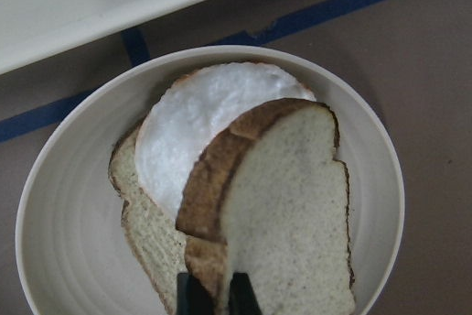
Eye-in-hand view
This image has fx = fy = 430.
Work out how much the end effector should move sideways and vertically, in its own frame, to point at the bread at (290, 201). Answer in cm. 3.2 centimetres right, 3.4 centimetres up
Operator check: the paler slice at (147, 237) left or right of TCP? left
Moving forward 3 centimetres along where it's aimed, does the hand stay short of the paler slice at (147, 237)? yep
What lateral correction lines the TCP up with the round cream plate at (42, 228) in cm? 8.0 centimetres left
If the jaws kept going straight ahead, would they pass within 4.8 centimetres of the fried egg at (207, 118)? nope
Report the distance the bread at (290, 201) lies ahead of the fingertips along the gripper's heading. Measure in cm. approximately 1.3 centimetres
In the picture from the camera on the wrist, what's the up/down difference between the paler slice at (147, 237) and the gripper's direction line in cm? 0.5 centimetres up
